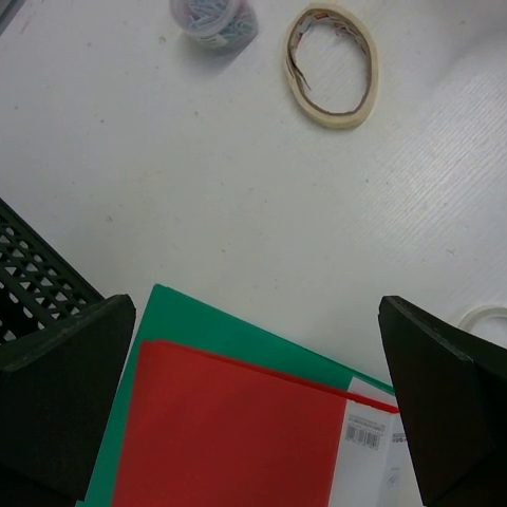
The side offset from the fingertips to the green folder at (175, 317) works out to 8.3 centimetres to the left.
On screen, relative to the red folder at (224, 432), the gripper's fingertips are higher.
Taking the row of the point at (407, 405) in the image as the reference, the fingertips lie above it.
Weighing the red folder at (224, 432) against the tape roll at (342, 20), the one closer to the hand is the red folder.
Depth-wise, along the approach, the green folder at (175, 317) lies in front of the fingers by 11.9 centimetres.
